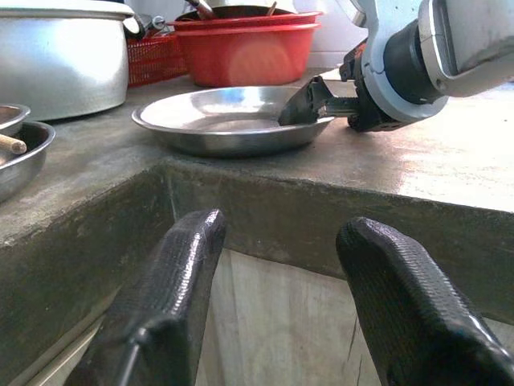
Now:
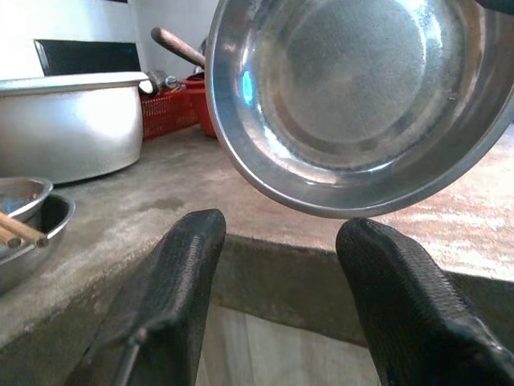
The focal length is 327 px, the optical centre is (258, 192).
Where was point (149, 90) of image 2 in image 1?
[135, 30]
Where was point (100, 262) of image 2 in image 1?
[83, 189]
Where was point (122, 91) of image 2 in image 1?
[105, 23]
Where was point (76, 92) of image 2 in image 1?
[54, 19]
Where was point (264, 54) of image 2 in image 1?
out of view
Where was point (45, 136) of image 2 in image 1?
[21, 66]
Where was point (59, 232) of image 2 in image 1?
[37, 154]
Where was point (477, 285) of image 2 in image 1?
[460, 214]
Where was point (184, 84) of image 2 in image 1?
[172, 26]
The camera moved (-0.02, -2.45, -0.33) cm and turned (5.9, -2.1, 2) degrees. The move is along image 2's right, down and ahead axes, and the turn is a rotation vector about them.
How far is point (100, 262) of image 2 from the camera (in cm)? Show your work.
Same point in image 1: (83, 189)
Lens distortion: small
Corrected for the turn = (83, 189) rotated by (-5.9, 2.1, -2) degrees = (98, 228)
Parallax in y = 228 - 262 = -34 px
Pixels from centre = 228 - 192 = 36 px
Depth = (focal length · move down - pixels from centre · move ahead) / parallax = (327 · (-2.45) - 36 · (-0.33)) / (-34) = (-801.15 - (-11.88)) / (-34) = -789.27 / (-34) = 23.2 cm
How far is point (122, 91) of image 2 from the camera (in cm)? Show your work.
Same point in image 1: (105, 23)
Lens distortion: small
Corrected for the turn = (105, 23) rotated by (-5.9, 2.1, -2) degrees = (121, 71)
Parallax in y = 71 - 91 = -20 px
Pixels from centre = 71 - 192 = -121 px
Depth = (focal length · move down - pixels from centre · move ahead) / parallax = (327 · (-2.45) - (-121) · (-0.33)) / (-20) = (-801.15 - 39.93) / (-20) = -841.08 / (-20) = 42.1 cm
